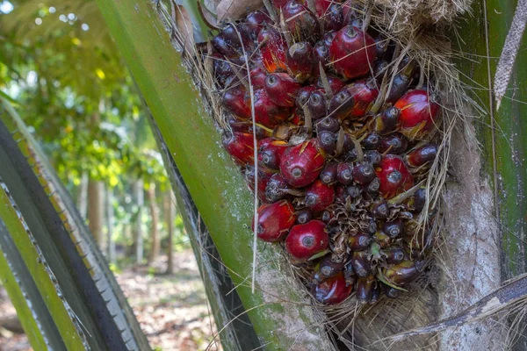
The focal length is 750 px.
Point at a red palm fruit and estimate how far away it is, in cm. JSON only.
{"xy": [352, 52], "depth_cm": 57.6}
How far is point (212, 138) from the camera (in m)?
0.632
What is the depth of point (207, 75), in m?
0.642
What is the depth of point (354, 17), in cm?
60.1
